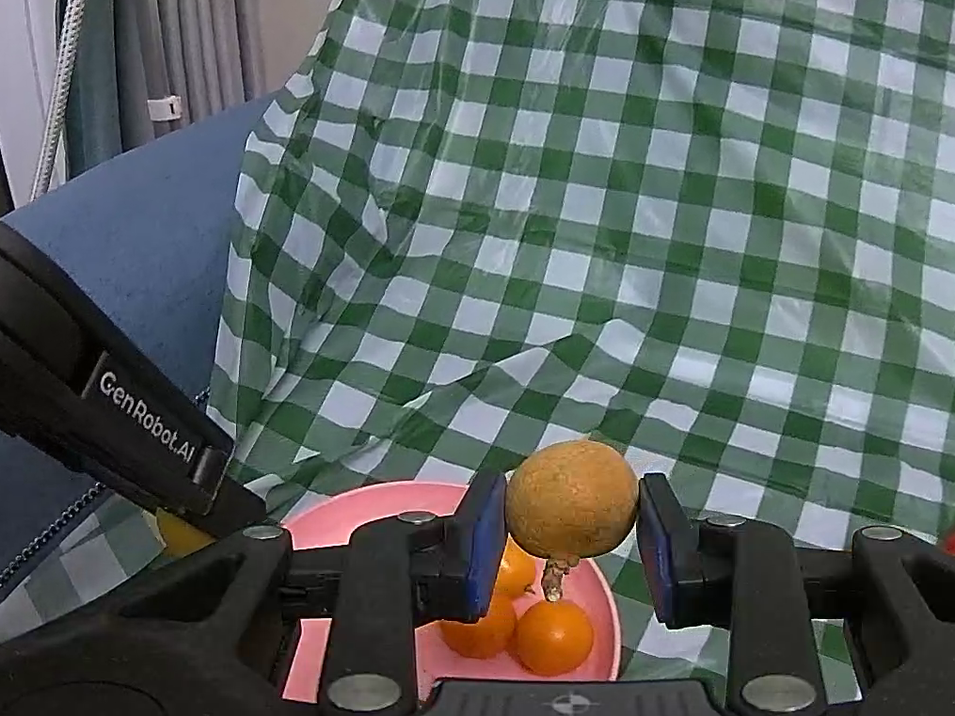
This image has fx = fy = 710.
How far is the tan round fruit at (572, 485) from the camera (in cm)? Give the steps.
Physical size ≈ 2.4 cm
Opposite edges: (572, 441), (572, 560)
Size in the image = 560 - 441 = 119 px
Distance from the camera = focal length * physical size / size in the image = 710 * 2.4 / 119 = 14.3 cm
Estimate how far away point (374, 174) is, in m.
0.569
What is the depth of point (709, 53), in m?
0.559
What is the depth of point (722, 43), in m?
0.556
